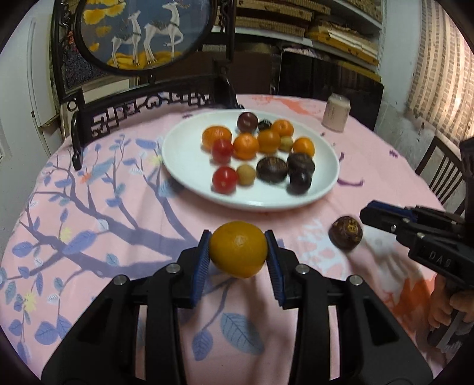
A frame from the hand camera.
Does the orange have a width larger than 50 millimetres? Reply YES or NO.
NO.
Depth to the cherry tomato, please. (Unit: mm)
192 millimetres.
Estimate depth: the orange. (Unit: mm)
99 millimetres.
